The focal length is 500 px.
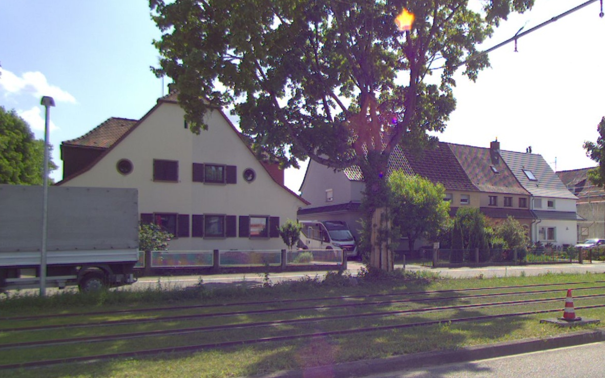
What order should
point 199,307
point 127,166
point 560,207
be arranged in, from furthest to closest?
point 560,207
point 127,166
point 199,307

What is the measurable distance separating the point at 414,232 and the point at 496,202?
13444mm

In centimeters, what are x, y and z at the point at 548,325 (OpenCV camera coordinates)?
(397, 211, 760)

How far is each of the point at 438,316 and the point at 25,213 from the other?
33.8 feet

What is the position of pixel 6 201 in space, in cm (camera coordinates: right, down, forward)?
(-705, 32, 1319)

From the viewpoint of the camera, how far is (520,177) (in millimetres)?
47096

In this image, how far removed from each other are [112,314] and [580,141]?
25325mm

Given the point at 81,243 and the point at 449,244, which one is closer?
the point at 81,243

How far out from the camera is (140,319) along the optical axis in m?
9.63

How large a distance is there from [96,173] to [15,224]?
14.4 meters

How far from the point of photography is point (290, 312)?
9936 mm

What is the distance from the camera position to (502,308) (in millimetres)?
10303

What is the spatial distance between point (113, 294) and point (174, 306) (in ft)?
5.83

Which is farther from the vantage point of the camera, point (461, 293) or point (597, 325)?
point (461, 293)

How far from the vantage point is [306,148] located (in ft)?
55.3

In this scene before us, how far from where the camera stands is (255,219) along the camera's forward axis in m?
30.5

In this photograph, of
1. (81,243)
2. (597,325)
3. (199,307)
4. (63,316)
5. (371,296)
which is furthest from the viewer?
(81,243)

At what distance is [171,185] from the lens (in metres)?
28.4

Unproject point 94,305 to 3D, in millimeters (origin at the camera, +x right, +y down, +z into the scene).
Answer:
(-4427, 2436, 11352)

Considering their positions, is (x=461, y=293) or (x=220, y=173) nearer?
(x=461, y=293)

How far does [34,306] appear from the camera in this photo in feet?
37.0

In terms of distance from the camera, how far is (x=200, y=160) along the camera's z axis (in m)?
29.1

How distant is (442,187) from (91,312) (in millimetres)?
34636
